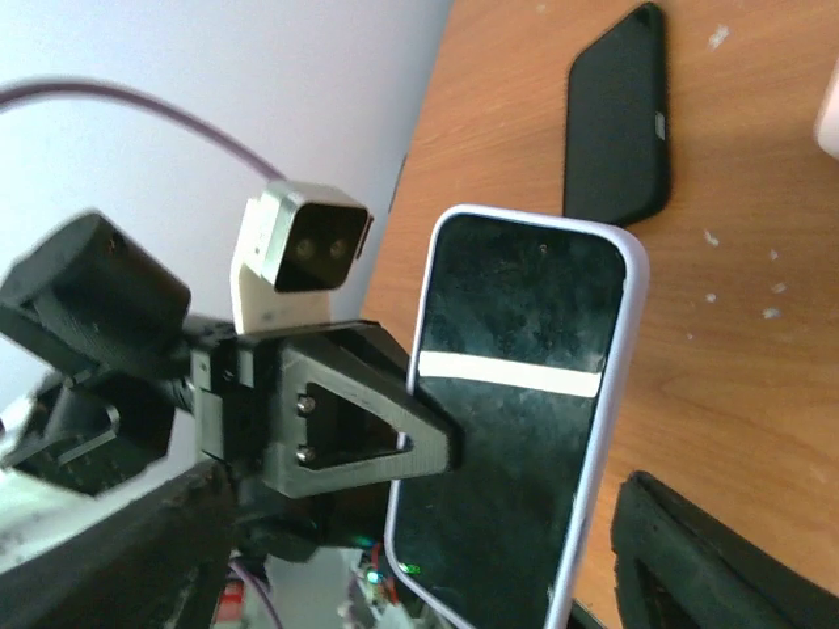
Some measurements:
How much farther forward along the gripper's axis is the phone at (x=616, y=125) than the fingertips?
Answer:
About 0.271 metres
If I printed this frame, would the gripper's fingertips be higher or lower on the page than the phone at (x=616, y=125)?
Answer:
Lower
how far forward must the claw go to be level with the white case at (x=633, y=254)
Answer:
About 0.066 metres
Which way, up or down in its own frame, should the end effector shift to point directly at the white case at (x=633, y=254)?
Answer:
Up
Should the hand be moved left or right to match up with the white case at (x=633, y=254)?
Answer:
Right
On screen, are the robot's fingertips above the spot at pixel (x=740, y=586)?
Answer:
Yes
